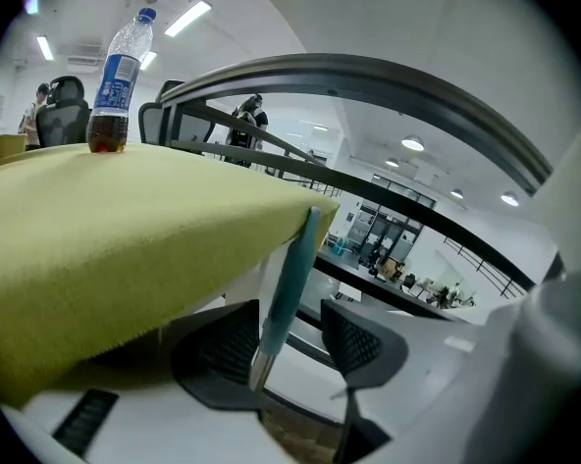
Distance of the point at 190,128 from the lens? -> Approx. 72.6cm
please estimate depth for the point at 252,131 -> Approx. 97.5cm
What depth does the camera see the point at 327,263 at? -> Approx. 30.3cm
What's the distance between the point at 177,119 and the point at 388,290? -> Approx. 89.4cm
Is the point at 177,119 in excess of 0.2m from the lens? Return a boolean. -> True
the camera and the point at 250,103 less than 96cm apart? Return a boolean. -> False
